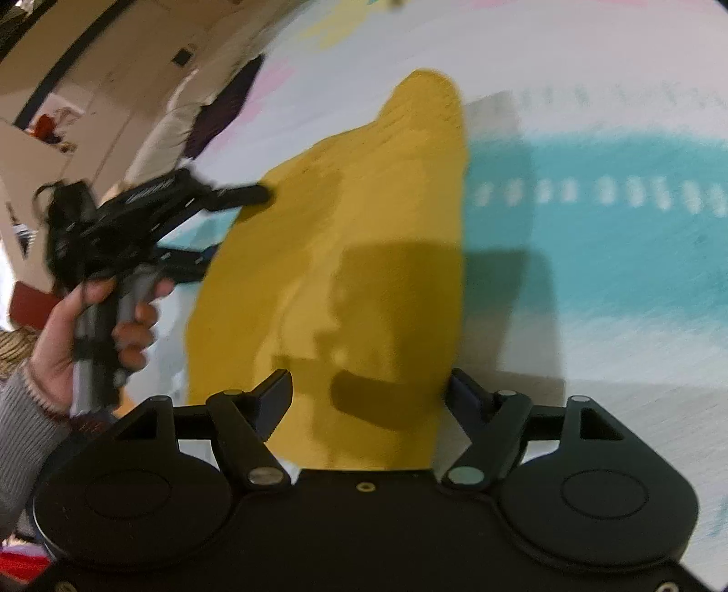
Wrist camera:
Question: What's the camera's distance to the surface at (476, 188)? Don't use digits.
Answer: Nineteen centimetres

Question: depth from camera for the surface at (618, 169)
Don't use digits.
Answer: Fourteen centimetres

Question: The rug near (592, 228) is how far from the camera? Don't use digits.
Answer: Fourteen centimetres

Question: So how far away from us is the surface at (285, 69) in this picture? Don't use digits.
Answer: Fifty-one centimetres

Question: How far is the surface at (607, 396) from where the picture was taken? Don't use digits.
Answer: Twelve centimetres

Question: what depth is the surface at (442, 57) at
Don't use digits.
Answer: Twenty-six centimetres

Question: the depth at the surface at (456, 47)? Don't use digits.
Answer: Twenty-five centimetres

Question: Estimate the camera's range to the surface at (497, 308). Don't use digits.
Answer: Sixteen centimetres

